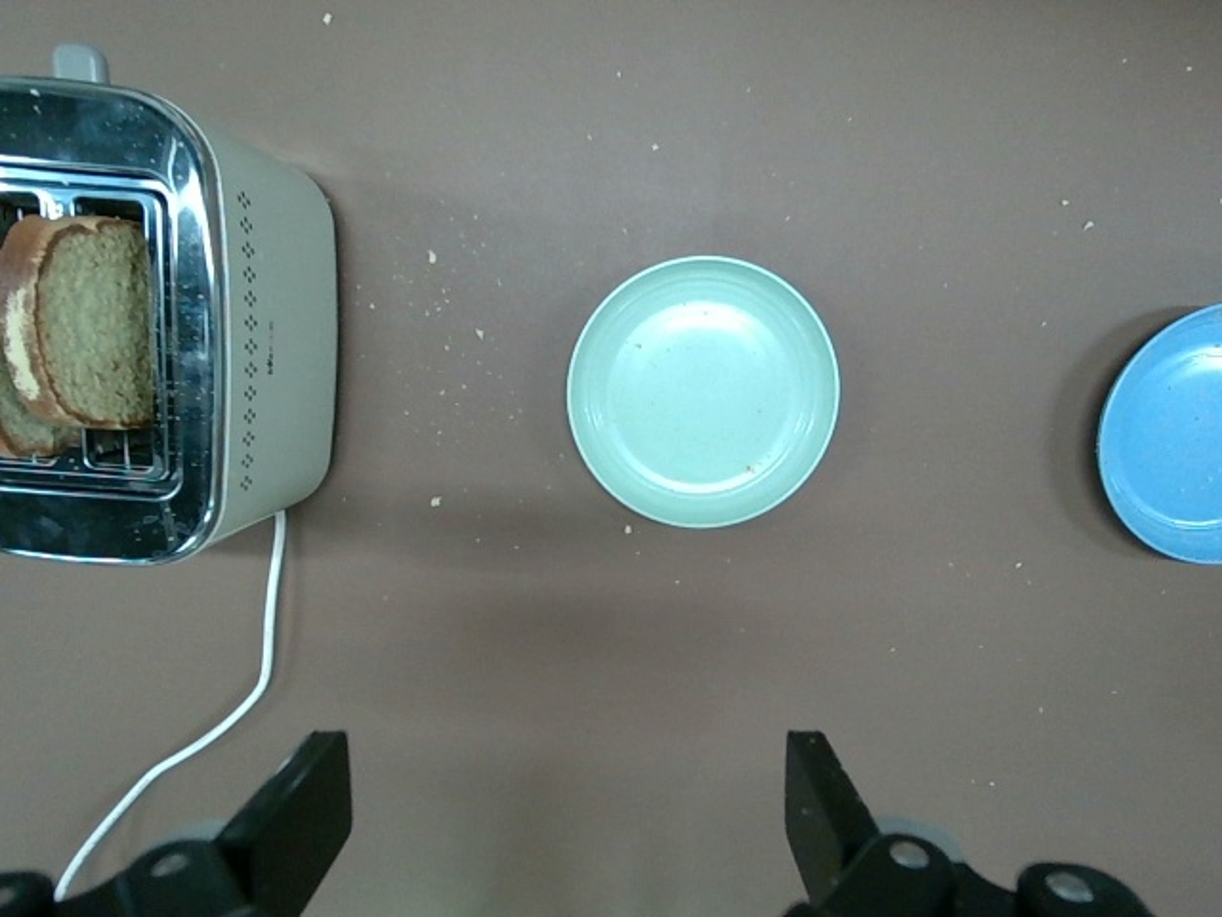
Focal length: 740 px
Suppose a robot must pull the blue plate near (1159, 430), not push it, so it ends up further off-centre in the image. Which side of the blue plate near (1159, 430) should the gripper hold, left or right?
Right.
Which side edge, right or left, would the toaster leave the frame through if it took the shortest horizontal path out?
Left.
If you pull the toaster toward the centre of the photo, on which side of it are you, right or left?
Right.
